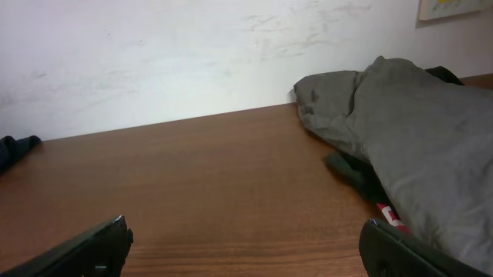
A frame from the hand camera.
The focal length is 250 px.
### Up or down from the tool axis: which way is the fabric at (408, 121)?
down

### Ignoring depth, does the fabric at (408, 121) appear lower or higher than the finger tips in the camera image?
higher

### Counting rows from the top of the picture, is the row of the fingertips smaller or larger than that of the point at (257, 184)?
larger

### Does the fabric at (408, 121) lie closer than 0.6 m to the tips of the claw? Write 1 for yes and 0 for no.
1

